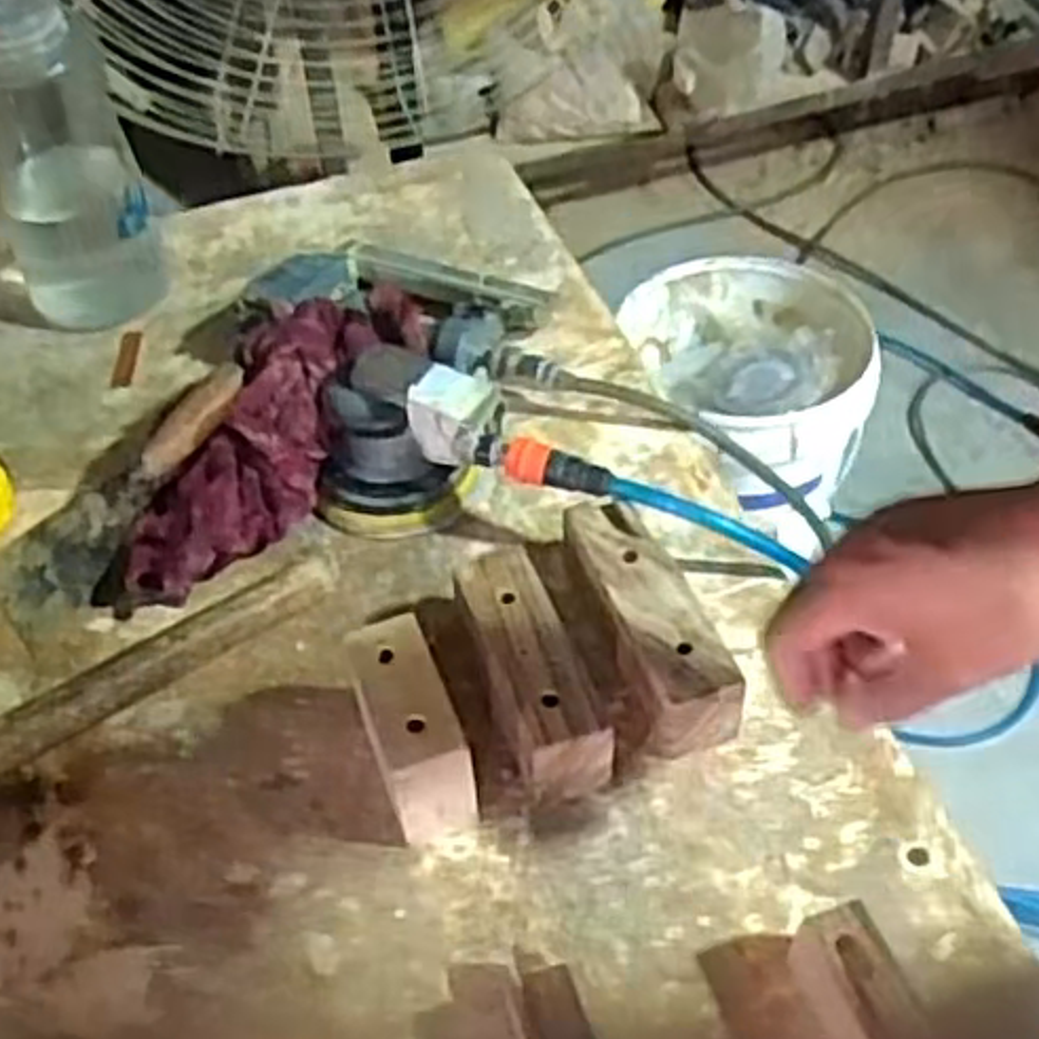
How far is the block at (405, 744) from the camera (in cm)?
64.0
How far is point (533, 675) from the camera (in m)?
0.648
